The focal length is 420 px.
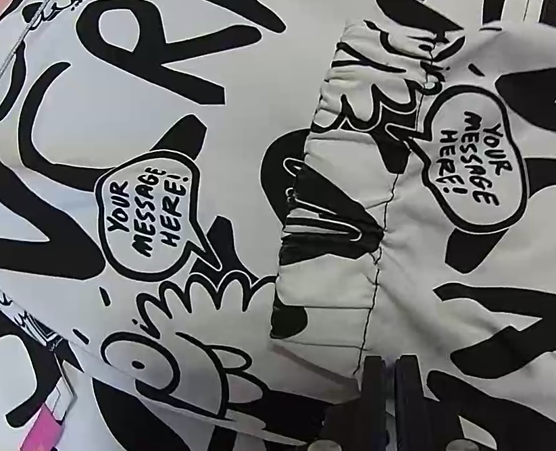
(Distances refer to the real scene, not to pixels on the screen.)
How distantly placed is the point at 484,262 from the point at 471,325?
0.073ft

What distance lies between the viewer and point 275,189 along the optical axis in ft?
0.475

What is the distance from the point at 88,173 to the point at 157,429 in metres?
0.100

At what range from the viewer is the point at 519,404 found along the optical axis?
4.29 inches

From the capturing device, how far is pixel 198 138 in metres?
0.154

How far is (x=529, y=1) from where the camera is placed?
0.150 m

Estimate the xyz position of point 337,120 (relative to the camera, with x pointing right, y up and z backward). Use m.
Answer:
(0.017, 0.033, -0.125)

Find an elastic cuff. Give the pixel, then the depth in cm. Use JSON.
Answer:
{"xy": [354, 185], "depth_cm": 12.6}

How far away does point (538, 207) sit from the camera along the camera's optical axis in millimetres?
125

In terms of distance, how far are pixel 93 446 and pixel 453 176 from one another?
17.0cm

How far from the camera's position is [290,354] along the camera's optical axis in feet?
0.425

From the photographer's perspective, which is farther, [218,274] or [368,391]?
[218,274]

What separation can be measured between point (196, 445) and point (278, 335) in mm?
52

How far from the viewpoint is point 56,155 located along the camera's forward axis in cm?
16.4

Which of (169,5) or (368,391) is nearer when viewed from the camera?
(368,391)

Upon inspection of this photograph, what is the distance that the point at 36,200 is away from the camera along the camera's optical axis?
0.513 ft

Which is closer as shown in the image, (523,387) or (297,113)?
(523,387)

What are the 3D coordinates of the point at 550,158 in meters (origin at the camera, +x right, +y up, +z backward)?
(0.098, 0.027, -0.127)
